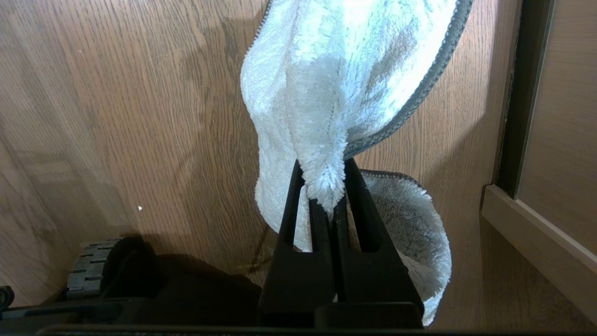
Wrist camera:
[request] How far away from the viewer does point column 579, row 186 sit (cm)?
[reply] 33.0 cm
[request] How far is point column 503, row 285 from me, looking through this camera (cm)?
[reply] 57.8 cm
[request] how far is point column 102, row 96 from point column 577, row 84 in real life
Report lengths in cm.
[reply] 59.9 cm
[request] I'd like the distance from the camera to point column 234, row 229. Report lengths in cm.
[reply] 52.4 cm
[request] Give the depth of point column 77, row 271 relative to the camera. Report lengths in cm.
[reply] 42.1 cm
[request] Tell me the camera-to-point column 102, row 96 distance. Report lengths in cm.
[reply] 43.4 cm
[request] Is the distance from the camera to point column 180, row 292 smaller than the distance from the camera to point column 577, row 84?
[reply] no
